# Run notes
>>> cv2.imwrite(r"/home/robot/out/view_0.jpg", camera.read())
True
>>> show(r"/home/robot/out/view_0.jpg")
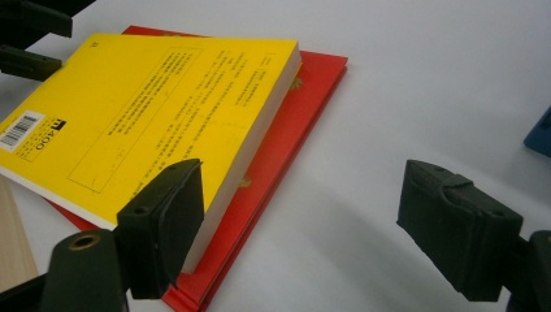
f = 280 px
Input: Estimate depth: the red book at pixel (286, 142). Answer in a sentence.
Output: Relative to the camera, the red book at pixel (286, 142) sits at a depth of 16.7 centimeters.
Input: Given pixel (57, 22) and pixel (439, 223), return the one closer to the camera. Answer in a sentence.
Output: Of pixel (57, 22) and pixel (439, 223), nearest the camera position is pixel (439, 223).
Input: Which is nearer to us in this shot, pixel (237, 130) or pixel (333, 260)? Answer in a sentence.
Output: Between pixel (237, 130) and pixel (333, 260), the lens is nearest to pixel (333, 260).
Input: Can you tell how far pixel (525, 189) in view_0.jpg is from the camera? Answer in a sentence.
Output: The picture puts pixel (525, 189) in view_0.jpg at a depth of 12.7 centimeters.
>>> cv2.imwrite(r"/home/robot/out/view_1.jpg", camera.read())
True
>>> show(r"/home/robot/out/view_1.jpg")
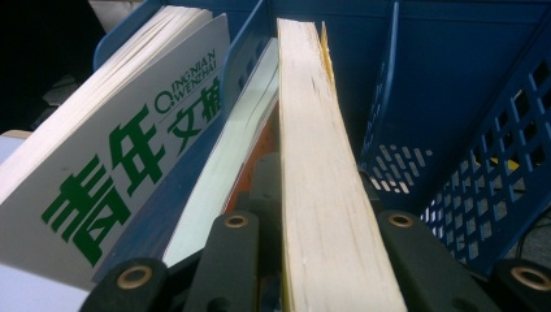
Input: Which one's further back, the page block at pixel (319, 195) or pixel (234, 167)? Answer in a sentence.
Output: Measured from the camera, the farther of the page block at pixel (319, 195) and pixel (234, 167) is pixel (234, 167).
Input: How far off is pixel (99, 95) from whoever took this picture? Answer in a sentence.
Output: The estimated depth of pixel (99, 95) from the camera is 15.2 centimeters.
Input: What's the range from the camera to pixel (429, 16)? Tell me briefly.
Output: Pixel (429, 16) has a depth from the camera of 17.1 centimeters.
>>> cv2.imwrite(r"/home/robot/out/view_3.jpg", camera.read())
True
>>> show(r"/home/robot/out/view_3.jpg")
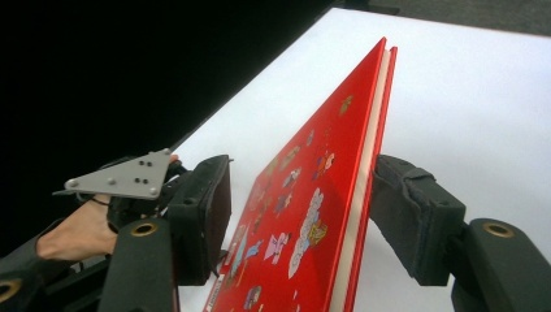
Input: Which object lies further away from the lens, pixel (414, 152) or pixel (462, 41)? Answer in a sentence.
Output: When pixel (414, 152) and pixel (462, 41) are compared by camera distance, the farther is pixel (462, 41).
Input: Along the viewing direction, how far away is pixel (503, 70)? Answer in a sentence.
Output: In this image, the depth of pixel (503, 70) is roughly 32.0 centimeters.
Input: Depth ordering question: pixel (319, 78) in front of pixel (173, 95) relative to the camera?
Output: yes
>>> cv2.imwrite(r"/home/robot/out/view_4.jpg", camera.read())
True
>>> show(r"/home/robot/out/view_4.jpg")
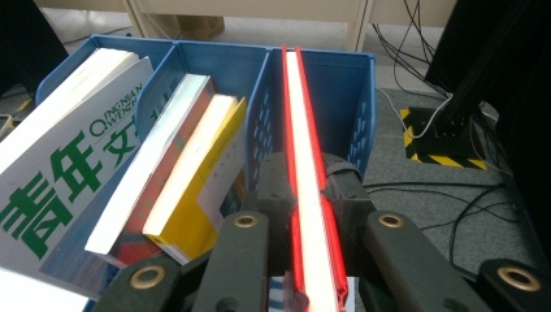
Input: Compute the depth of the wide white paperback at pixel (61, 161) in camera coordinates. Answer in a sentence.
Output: From where the picture was taken, the wide white paperback at pixel (61, 161) is about 21.3 centimeters away.
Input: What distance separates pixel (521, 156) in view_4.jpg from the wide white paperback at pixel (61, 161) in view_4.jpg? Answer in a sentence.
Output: Measured point to point, pixel (521, 156) in view_4.jpg and the wide white paperback at pixel (61, 161) in view_4.jpg are 146.8 centimeters apart.
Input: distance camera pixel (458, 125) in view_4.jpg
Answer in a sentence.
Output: The camera is separated from pixel (458, 125) in view_4.jpg by 129.3 centimeters.
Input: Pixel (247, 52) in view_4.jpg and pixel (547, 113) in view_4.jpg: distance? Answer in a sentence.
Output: The Euclidean distance from pixel (247, 52) in view_4.jpg to pixel (547, 113) in view_4.jpg measures 123.2 centimeters.
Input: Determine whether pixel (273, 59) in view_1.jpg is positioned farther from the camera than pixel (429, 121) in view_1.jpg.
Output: no
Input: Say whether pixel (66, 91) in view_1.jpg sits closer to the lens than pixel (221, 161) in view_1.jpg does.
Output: no
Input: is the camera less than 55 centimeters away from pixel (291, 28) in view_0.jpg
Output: yes
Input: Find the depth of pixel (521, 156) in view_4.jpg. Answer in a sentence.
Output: Relative to the camera, pixel (521, 156) in view_4.jpg sits at a depth of 112.4 centimeters.
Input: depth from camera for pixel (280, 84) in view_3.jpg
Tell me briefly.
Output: Pixel (280, 84) in view_3.jpg sits 46.3 centimeters from the camera.
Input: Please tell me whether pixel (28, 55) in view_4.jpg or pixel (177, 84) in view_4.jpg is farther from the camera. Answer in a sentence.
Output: Between pixel (28, 55) in view_4.jpg and pixel (177, 84) in view_4.jpg, the one lying at greater depth is pixel (28, 55) in view_4.jpg.
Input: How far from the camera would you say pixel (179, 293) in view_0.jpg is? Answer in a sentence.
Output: Looking through the camera, pixel (179, 293) in view_0.jpg is about 13.9 centimeters away.
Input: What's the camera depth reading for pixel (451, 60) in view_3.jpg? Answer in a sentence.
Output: Pixel (451, 60) in view_3.jpg lies at roughly 35.7 centimeters from the camera.
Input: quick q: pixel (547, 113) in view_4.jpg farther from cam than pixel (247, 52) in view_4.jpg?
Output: yes
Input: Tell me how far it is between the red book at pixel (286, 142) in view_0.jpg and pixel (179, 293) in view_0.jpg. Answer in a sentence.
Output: The actual distance between the red book at pixel (286, 142) in view_0.jpg and pixel (179, 293) in view_0.jpg is close to 9.8 centimeters.
